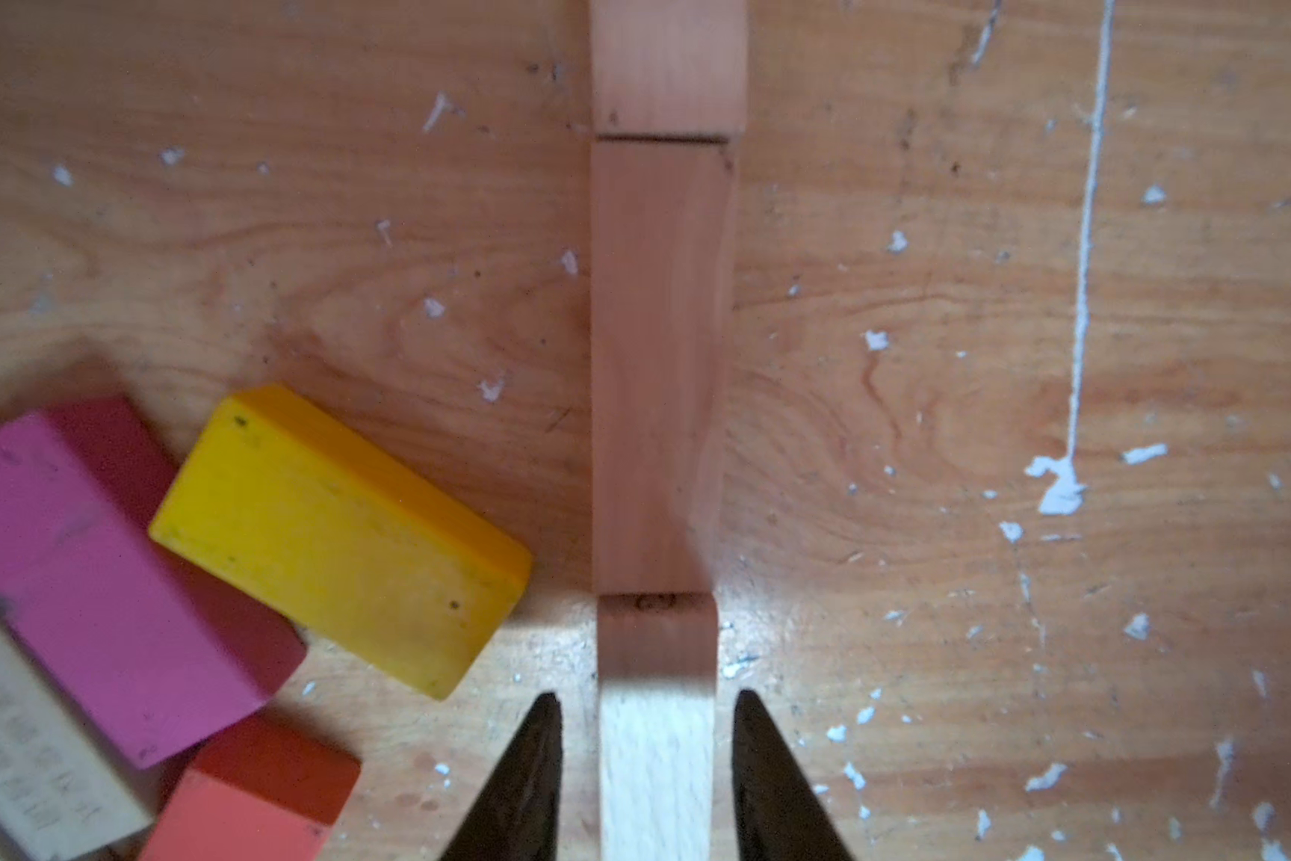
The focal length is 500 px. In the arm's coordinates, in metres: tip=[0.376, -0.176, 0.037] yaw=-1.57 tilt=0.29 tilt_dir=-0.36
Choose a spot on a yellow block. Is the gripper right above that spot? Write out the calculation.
Yellow block: at (291, 509)
Spot straight below the gripper: (644, 697)
Error right in the picture ≈ -0.062 m
Error up in the picture ≈ 0.039 m
Picture right, in the arm's axes = (cos(yaw), sin(yaw)) = (cos(-1.57), sin(-1.57)) = (0.001, -1.000)
Picture up, in the arm's axes = (-sin(yaw), cos(yaw)) = (1.000, 0.001)
Move = error right × picture right + error up × picture up = -0.062 × (0.001, -1.000) + 0.039 × (1.000, 0.001) = (0.039, 0.062) m
New position = tip + move = (0.376, -0.176) + (0.039, 0.062) = (0.415, -0.114) m
Distance to move = √(0.039² + 0.062²) = 0.073 m
Lined up (within 0.02 m)? 0.073 ≥ 0.02, so no
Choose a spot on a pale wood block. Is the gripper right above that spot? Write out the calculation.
Pale wood block: at (670, 48)
Spot straight below the gripper: (644, 697)
Error right in the picture ≈ 0.004 m
Error up in the picture ≈ 0.109 m
Picture right, in the arm's axes = (cos(yaw), sin(yaw)) = (cos(-1.57), sin(-1.57)) = (0.001, -1.000)
Picture up, in the arm's axes = (-sin(yaw), cos(yaw)) = (1.000, 0.001)
Move = error right × picture right + error up × picture up = 0.004 × (0.001, -1.000) + 0.109 × (1.000, 0.001) = (0.109, -0.004) m
New position = tip + move = (0.376, -0.176) + (0.109, -0.004) = (0.485, -0.180) m
Distance to move = √(0.109² + (-0.004)²) = 0.109 m
Lined up (within 0.02 m)? 0.109 ≥ 0.02, so no
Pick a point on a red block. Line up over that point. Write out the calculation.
Red block: at (246, 820)
Spot straight below the gripper: (644, 697)
Error right in the picture ≈ -0.079 m
Error up in the picture ≈ -0.022 m
Picture right, in the arm's axes = (cos(yaw), sin(yaw)) = (cos(-1.57), sin(-1.57)) = (0.001, -1.000)
Picture up, in the arm's axes = (-sin(yaw), cos(yaw)) = (1.000, 0.001)
Move = error right × picture right + error up × picture up = -0.079 × (0.001, -1.000) + (-0.022) × (1.000, 0.001) = (-0.022, 0.079) m
New position = tip + move = (0.376, -0.176) + (-0.022, 0.079) = (0.354, -0.097) m
Distance to move = √((-0.022)² + 0.079²) = 0.082 m
Lined up already (within 0.02 m)? 0.082 ≥ 0.02, so no
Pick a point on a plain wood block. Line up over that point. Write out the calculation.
Plain wood block: at (665, 188)
Spot straight below the gripper: (644, 697)
Error right in the picture ≈ 0.004 m
Error up in the picture ≈ 0.089 m
Picture right, in the arm's axes = (cos(yaw), sin(yaw)) = (cos(-1.57), sin(-1.57)) = (0.001, -1.000)
Picture up, in the arm's axes = (-sin(yaw), cos(yaw)) = (1.000, 0.001)
Move = error right × picture right + error up × picture up = 0.004 × (0.001, -1.000) + 0.089 × (1.000, 0.001) = (0.089, -0.004) m
New position = tip + move = (0.376, -0.176) + (0.089, -0.004) = (0.465, -0.180) m
Distance to move = √(0.089² + (-0.004)²) = 0.089 m
Lined up already (within 0.02 m)? 0.089 ≥ 0.02, so no
